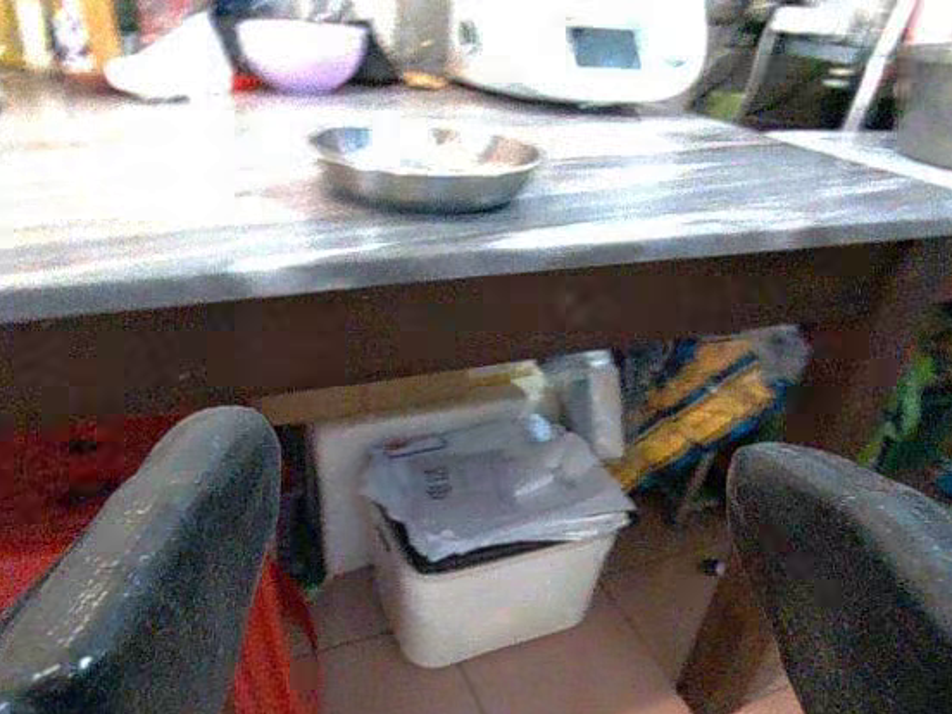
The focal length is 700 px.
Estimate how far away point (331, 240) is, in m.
0.38
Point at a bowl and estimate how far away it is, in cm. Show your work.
Pixel: (326, 64)
Opposite edges: (244, 56), (363, 56)
Apparent size = 363 - 244 = 119 px
Actual size ~ 13.2 cm
Depth = focal length * actual size / apparent size = 700 * 13.2 / 119 = 77.6 cm
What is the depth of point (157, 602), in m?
0.06
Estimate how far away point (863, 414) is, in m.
0.68
